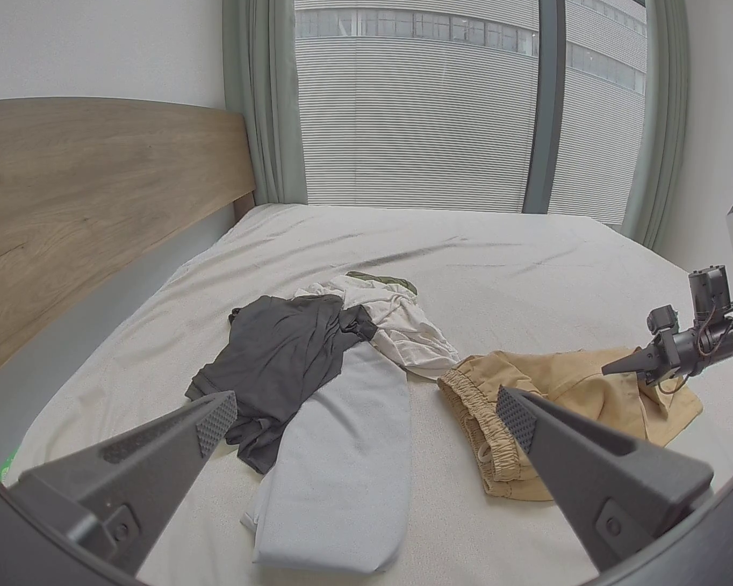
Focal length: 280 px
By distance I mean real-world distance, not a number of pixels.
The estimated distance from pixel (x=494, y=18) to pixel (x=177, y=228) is 72.3in.
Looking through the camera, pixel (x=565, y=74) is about 40.3in away.
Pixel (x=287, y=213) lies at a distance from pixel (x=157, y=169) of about 25.1in.
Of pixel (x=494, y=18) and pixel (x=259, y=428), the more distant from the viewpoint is pixel (x=494, y=18).
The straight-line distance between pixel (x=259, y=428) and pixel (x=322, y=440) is 3.2in.
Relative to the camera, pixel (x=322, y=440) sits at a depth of 13.0in.
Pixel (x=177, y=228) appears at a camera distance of 28.1in.
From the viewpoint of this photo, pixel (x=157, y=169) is 23.7in away.
